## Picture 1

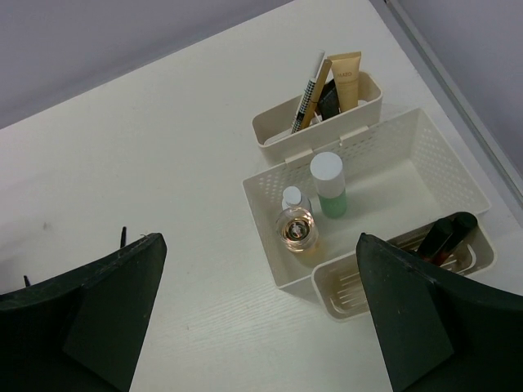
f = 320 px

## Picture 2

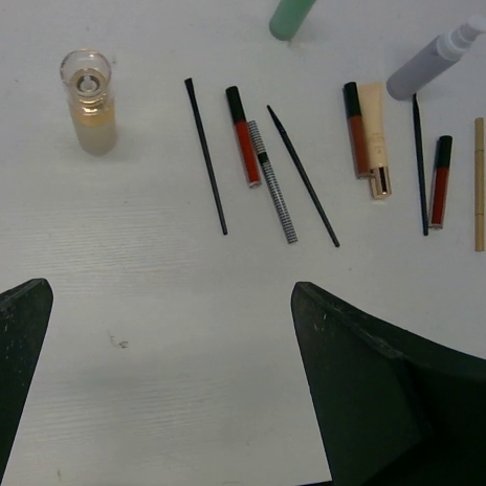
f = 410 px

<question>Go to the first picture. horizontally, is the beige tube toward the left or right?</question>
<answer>right</answer>
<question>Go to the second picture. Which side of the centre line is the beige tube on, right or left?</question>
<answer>right</answer>
